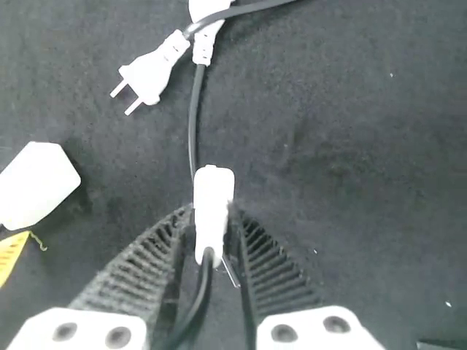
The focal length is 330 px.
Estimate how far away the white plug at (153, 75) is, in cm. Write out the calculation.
Physical size ≈ 2.0 cm
Opposite edges: (141, 56), (163, 89)
Apparent size = √((163 - 141)² + (89 - 56)²) = 40 px
Distance from the camera = focal length · physical size / apparent size = 330 · 2.0 / 40 = 16.5 cm
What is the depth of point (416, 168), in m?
0.176
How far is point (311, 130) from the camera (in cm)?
18.0
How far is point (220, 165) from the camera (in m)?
0.187
